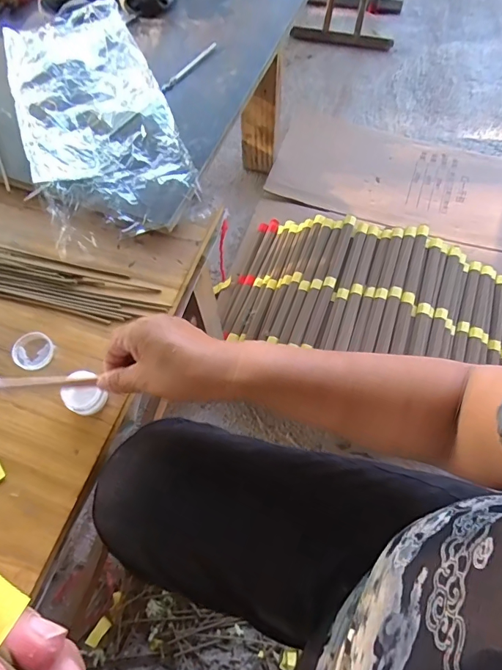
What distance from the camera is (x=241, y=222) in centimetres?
102.6

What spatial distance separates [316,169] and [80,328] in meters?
0.807

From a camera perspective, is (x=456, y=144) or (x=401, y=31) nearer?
(x=456, y=144)

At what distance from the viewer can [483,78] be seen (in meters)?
1.239

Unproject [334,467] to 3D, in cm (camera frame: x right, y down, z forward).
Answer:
(7.6, 12.0, 38.0)

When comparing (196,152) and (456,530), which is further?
(196,152)

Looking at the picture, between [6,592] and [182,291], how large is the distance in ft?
1.181

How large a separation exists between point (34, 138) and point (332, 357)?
16.55 inches

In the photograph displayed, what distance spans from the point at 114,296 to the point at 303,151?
0.798 metres

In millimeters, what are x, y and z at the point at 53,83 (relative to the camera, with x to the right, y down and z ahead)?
(-244, -311, 526)

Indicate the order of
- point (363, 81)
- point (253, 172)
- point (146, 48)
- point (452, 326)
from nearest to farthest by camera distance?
point (146, 48)
point (452, 326)
point (253, 172)
point (363, 81)

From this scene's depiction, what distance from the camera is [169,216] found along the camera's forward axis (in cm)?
46.0

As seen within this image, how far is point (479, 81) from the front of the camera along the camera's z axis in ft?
4.037

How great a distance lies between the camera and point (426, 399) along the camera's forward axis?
303 millimetres

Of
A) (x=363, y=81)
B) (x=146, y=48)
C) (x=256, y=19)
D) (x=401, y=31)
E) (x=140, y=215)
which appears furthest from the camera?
(x=401, y=31)

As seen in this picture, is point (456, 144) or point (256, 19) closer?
point (256, 19)

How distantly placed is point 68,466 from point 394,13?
1.693 m

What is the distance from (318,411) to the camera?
1.039ft

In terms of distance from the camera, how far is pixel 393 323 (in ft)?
2.511

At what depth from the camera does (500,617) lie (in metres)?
0.167

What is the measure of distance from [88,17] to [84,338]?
0.459m

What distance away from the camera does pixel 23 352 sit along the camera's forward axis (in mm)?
408

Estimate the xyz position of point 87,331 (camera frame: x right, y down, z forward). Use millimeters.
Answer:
(-166, -3, 422)
